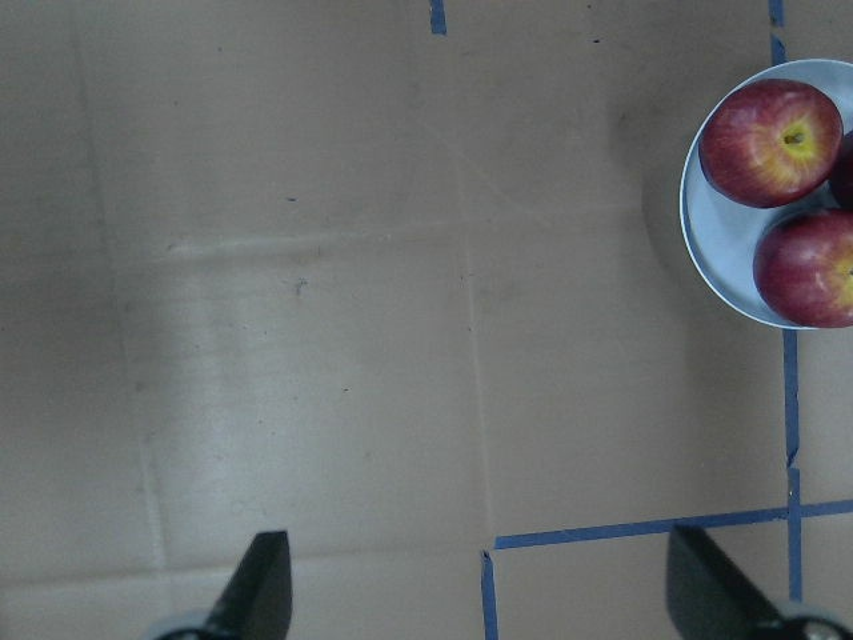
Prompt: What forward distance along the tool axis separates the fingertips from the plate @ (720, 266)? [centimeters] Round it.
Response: Estimated 29 cm.

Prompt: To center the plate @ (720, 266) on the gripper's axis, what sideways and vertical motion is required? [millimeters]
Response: Go 195 mm right and 71 mm up.

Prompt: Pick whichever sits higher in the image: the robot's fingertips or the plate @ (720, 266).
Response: The plate @ (720, 266) is higher in the image.

